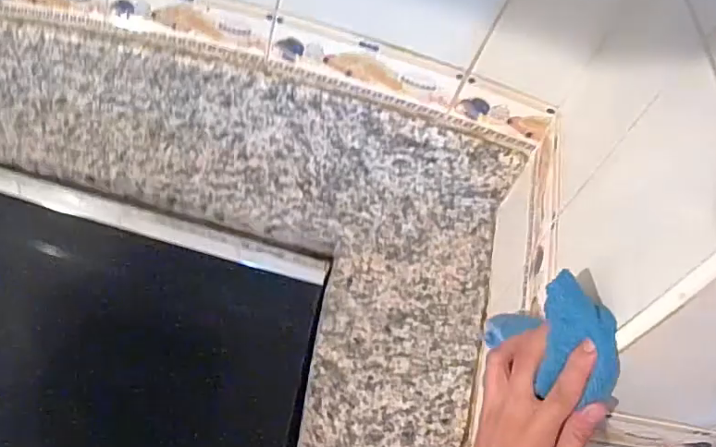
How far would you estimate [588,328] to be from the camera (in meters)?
0.300

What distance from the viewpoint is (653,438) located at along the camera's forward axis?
0.386m

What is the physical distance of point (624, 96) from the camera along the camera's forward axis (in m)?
0.452

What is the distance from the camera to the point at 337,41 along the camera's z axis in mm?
552

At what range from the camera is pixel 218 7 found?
21.49 inches

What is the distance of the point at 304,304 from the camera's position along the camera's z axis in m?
0.584

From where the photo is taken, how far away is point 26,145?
0.601 m
